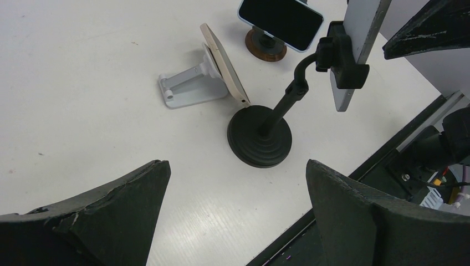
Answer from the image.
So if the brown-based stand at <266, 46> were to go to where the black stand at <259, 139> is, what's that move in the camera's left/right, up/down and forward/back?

0.025 metres left, 0.192 metres down, 0.109 metres back

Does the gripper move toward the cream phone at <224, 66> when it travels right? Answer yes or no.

no

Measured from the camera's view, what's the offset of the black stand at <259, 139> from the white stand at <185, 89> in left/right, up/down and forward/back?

0.123 metres right, 0.083 metres down, 0.009 metres back

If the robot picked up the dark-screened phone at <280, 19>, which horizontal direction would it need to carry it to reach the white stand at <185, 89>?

left

